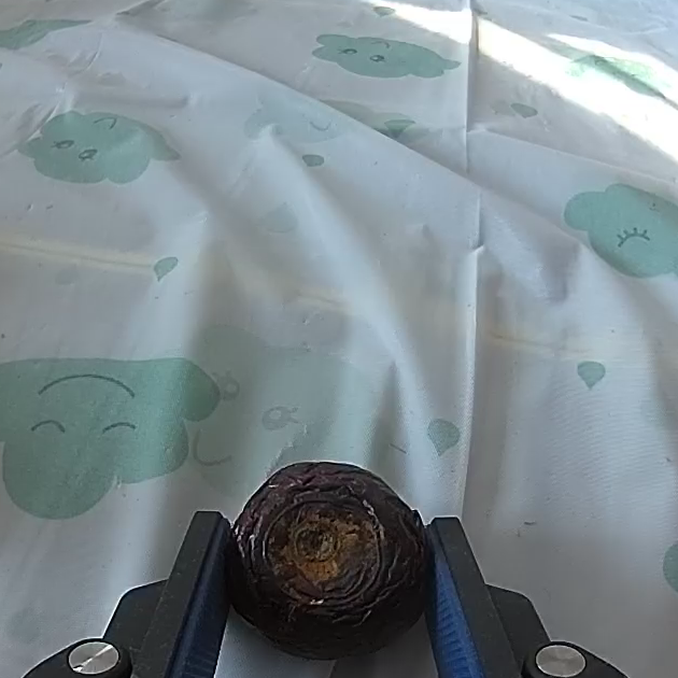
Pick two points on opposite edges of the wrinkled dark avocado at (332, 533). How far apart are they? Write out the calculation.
Real size ≈ 3.4 cm
Opposite edges: (317, 657), (342, 464)
Size in the image = √((342 - 317)² + (657 - 464)²) = 195 px
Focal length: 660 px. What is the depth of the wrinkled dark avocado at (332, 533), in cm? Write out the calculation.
Distance = focal length × real size / size in the image = 660 × 3.4 / 195 = 11.5 cm
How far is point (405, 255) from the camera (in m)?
0.18
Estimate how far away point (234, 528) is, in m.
0.11
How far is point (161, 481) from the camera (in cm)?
13.7
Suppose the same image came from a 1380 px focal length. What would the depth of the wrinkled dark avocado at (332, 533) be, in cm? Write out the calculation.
Distance = focal length × real size / size in the image = 1380 × 3.4 / 195 = 24.1 cm
